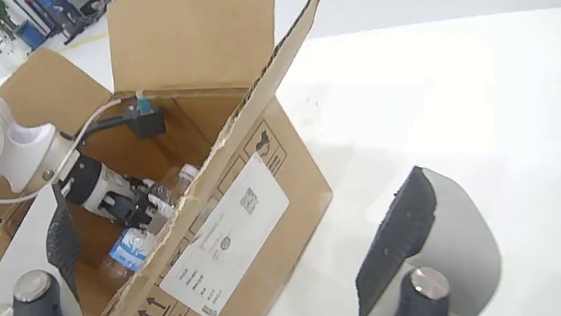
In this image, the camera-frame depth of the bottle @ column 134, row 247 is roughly 381mm.
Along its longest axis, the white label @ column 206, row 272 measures 124mm.
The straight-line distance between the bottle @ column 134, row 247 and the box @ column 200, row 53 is 221mm.
